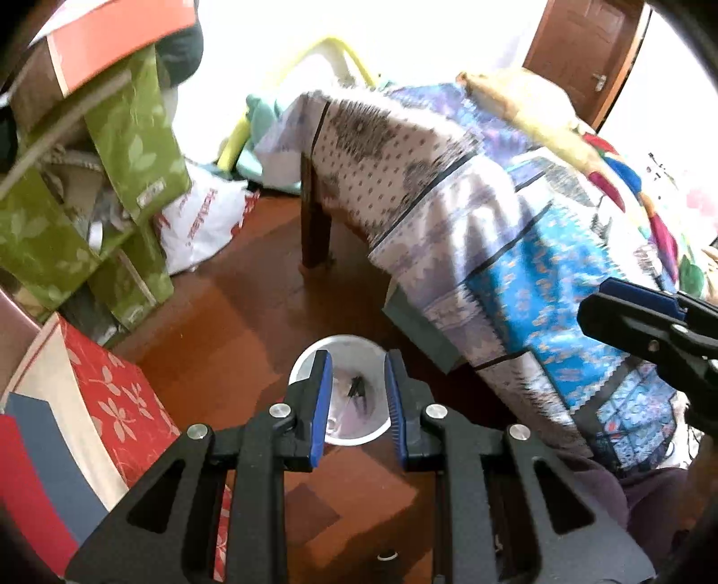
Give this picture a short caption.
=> Cluttered bedroom with a patchwork bedspread
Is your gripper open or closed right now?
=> It's open.
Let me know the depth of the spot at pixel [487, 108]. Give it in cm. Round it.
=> Depth: 55 centimetres.
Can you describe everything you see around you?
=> I'm in a room with a reddish-brown floor and white walls, looking down at a white container with a few small items inside. To the right is a bed or low piece of furniture draped in a patchwork-patterned cover with colourful fabric on top, and a brown door stands behind it. On the left are green leaf-patterned storage boxes, a white bag with red lettering and a red piece with a pale leaf or flower pattern.
